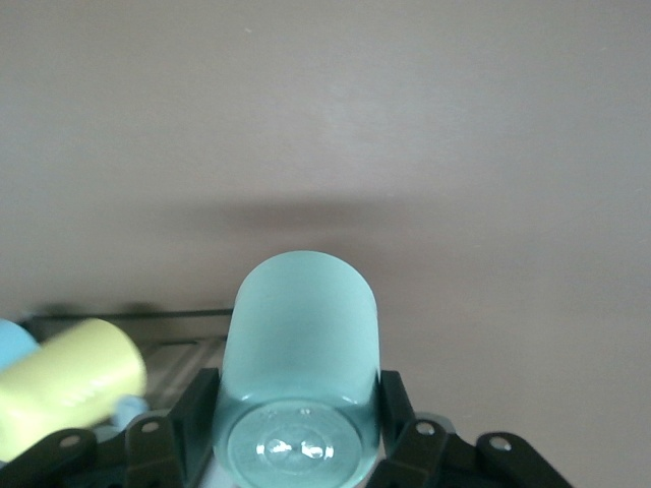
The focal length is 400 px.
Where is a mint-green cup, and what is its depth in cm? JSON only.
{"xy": [297, 422], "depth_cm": 11.8}
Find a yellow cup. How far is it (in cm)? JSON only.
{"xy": [68, 385], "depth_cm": 25.7}
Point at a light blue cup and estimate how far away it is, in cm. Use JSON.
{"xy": [18, 345], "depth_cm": 29.3}
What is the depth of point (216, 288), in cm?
38.6
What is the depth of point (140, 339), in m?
0.396
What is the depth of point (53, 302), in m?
0.391
